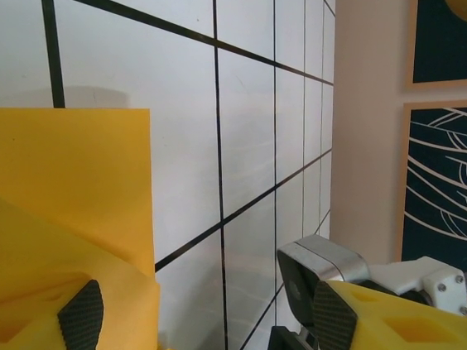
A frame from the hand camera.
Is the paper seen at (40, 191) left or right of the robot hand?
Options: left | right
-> left
